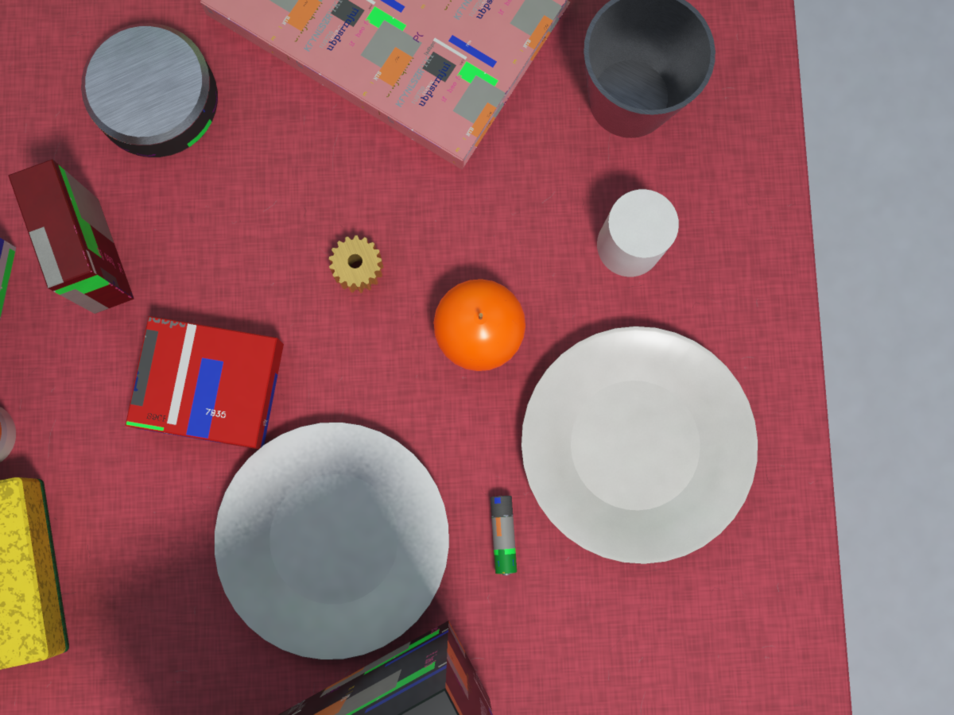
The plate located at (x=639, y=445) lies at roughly 73.1 cm from the camera.
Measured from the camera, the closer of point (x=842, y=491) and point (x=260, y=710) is point (x=260, y=710).
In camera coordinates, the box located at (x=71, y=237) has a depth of 65.7 cm.
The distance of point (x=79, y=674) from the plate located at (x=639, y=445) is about 39.4 cm.
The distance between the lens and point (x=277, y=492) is 71.9 cm.
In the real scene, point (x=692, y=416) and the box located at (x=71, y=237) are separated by 41.0 cm, point to point.
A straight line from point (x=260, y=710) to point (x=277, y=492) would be 14.0 cm long.
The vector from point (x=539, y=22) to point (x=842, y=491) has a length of 81.4 cm.
